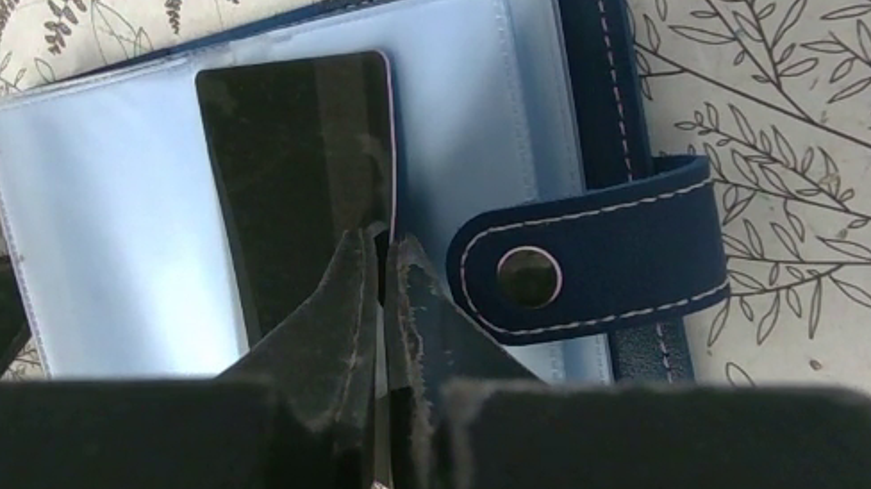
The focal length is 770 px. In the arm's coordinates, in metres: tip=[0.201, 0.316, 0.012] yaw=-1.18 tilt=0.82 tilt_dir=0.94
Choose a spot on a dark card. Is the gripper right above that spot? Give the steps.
Dark card: at (297, 116)
Going straight down, the gripper lands at: (412, 237)
Offset right in the image ≈ -0.021 m
Offset up in the image ≈ 0.025 m
Image right, in the arm's axes = (cos(yaw), sin(yaw)) = (cos(-1.18), sin(-1.18)) = (0.381, -0.925)
Image up, in the arm's axes = (-sin(yaw), cos(yaw)) = (0.925, 0.381)
Move = offset right * image right + offset up * image up = -0.021 * (0.381, -0.925) + 0.025 * (0.925, 0.381) = (0.015, 0.029) m
Target = tip + move = (0.201, 0.316) + (0.015, 0.029) = (0.216, 0.345) m
Length of the move = sqrt(0.015^2 + 0.029^2) = 0.033 m
Lined up (within 0.02 m)? 0.033 >= 0.02, so no
